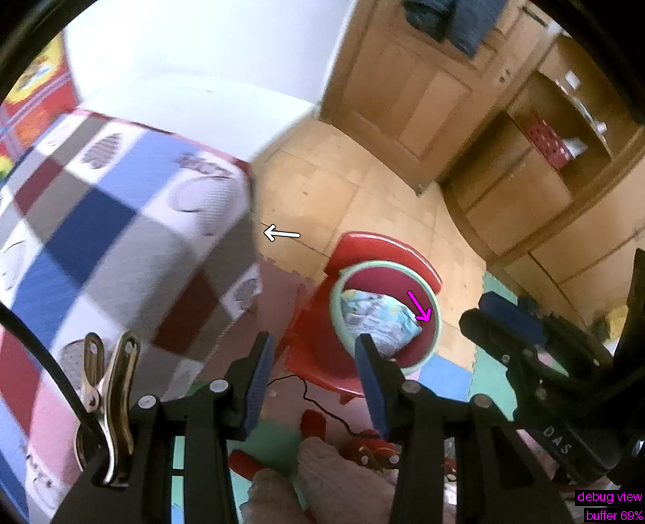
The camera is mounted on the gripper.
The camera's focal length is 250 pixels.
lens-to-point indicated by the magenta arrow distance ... 0.498 m
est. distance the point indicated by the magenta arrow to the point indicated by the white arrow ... 0.740 m
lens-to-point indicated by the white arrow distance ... 1.021 m
